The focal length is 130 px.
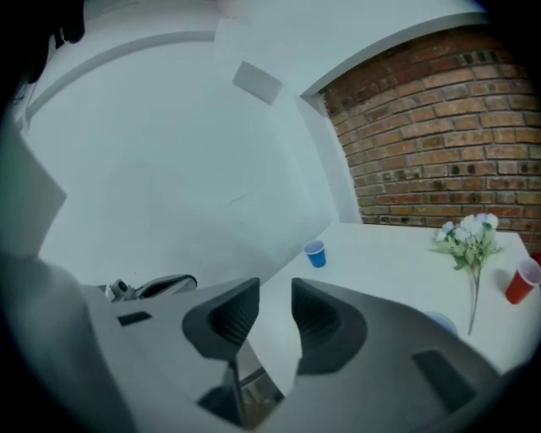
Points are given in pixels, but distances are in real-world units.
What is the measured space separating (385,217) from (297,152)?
1.949ft

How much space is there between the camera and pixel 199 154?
1.352 ft

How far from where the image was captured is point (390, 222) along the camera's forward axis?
1.848ft

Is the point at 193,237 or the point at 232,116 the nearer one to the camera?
the point at 193,237

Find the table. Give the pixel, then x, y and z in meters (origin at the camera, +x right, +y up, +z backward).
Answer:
[379,263], at (0.304, -0.142, -0.303)

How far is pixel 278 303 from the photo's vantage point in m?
0.34

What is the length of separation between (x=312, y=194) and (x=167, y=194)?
64.9cm

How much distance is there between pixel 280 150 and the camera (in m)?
0.60

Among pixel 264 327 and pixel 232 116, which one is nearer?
pixel 264 327

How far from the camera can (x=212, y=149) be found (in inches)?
17.19

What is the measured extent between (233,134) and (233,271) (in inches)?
22.69

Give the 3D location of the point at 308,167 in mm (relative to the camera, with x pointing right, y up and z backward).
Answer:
(155, 242, -603)

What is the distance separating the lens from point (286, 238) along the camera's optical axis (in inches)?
24.35

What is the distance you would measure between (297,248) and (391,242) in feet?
1.40

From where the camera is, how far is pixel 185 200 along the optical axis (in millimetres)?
394

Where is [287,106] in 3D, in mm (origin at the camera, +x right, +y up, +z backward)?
(51, 518, -499)

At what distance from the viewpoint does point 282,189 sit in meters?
0.61

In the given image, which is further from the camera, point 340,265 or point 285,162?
point 285,162
